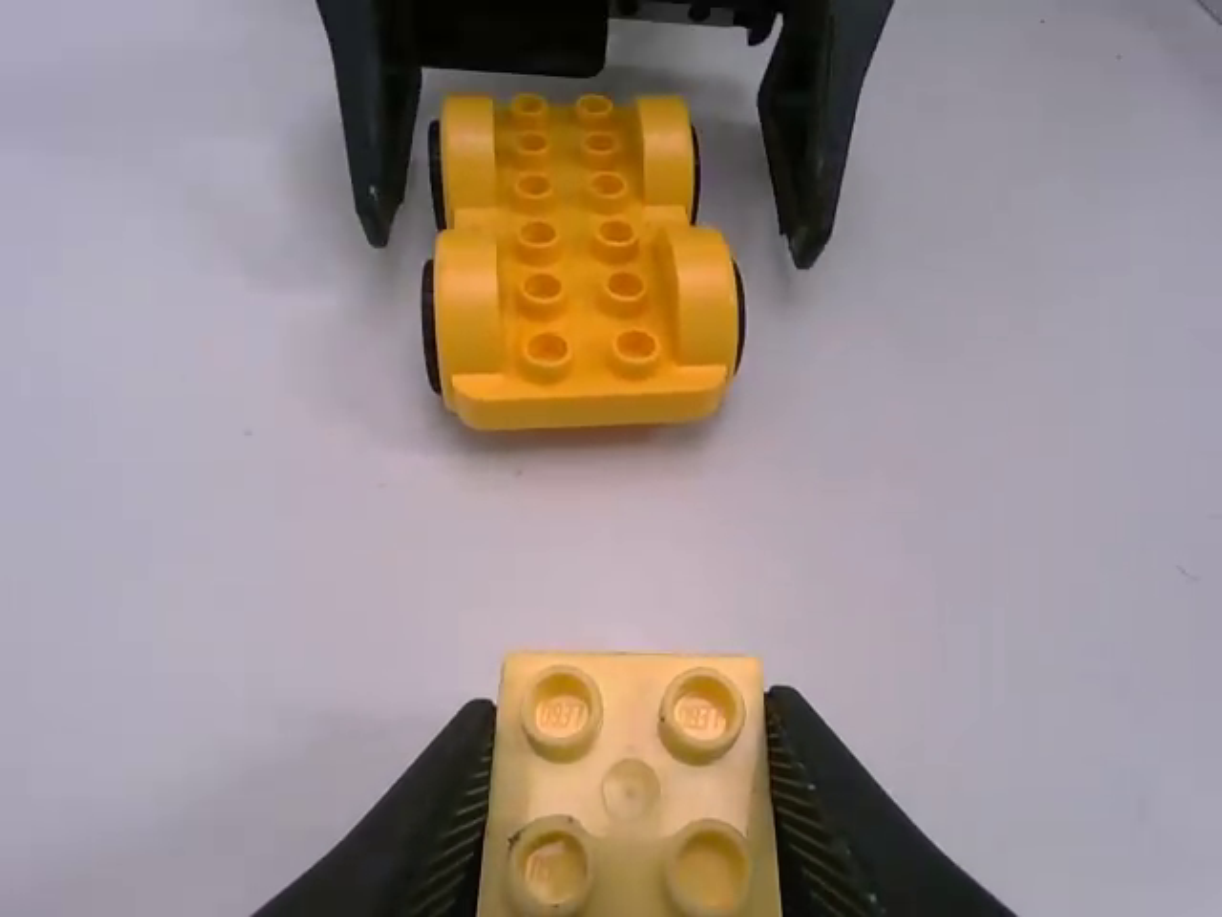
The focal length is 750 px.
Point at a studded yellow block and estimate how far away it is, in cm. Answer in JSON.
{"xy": [631, 807], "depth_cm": 8.0}
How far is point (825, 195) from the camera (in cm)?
15.9
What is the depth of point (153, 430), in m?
0.146
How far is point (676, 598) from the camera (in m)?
0.136
